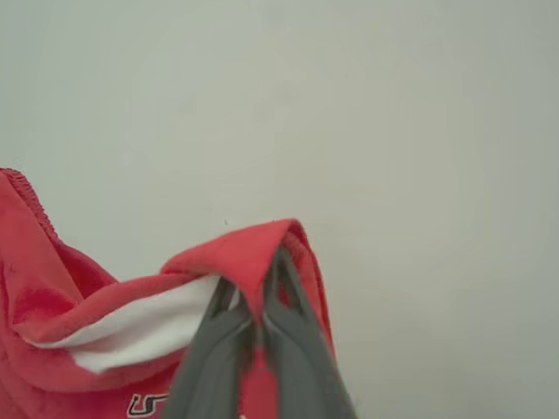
Give the depth of the spot at pixel (546, 204) relative to the camera. Give it in cm. Answer: 39.6 cm
Estimate how far from the lens the spot at pixel (72, 44) is. Give it in cm. Answer: 62.1 cm
distance from camera to the spot at pixel (552, 299)? Give it in cm. Answer: 40.3 cm
What is the direct line distance between the spot at pixel (247, 30) and the spot at pixel (391, 310)? Give it in cm. Answer: 37.8 cm
How far away does the spot at pixel (391, 310) sit from the point where this was shot? Give it in cm. Answer: 47.3 cm
What's the camera's distance to the spot at pixel (170, 9)? Give it in cm. Answer: 54.1 cm
From the camera, how far is the spot at pixel (247, 30)? Give it in cm. Answer: 50.3 cm
